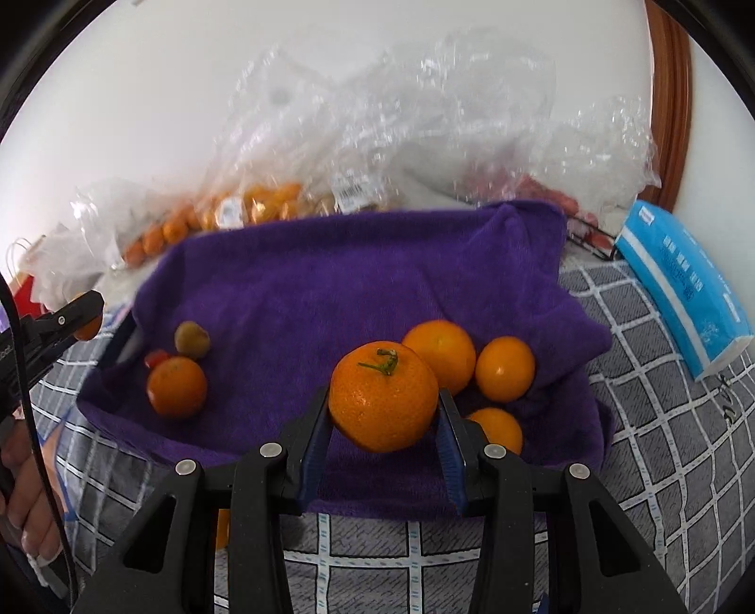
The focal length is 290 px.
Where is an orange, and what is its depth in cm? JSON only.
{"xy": [383, 388], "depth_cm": 9.6}
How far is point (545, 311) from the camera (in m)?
0.144
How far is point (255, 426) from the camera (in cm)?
14.5
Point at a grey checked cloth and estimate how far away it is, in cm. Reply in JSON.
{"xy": [391, 572], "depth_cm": 9.3}
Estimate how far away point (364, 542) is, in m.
0.105
